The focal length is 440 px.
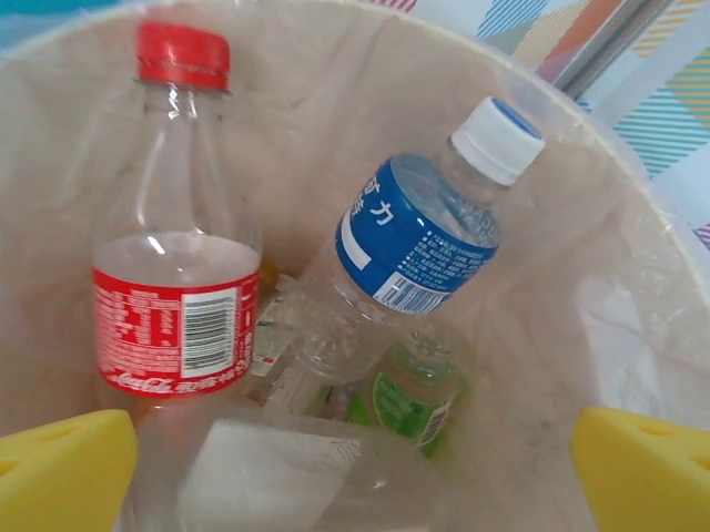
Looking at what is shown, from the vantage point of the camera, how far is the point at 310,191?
0.256 m

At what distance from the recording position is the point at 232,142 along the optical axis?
209 millimetres

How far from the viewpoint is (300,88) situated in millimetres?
194

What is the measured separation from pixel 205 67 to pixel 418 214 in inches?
3.62

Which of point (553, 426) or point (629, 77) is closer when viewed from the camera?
point (553, 426)

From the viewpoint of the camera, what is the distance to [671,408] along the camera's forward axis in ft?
0.502

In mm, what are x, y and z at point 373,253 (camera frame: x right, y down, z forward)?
(10, -6, 186)

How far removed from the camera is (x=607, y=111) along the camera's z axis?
0.595m

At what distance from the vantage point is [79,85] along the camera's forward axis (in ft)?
0.467

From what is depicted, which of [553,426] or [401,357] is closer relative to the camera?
[553,426]

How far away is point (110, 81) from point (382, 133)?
0.119m

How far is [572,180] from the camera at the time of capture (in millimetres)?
177

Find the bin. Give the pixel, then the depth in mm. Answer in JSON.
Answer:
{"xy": [606, 299], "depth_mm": 179}

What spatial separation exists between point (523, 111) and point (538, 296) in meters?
0.088

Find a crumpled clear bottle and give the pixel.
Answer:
(266, 472)

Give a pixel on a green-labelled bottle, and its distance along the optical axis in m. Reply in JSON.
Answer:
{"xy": [407, 401], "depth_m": 0.247}

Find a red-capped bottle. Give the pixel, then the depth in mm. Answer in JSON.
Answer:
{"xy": [178, 266], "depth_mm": 147}

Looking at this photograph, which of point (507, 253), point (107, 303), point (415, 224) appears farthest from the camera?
point (507, 253)

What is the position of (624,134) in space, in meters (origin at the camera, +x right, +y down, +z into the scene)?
(0.377, -0.182, 0.591)

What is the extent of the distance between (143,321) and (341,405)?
0.144 meters

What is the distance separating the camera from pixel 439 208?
0.576 ft
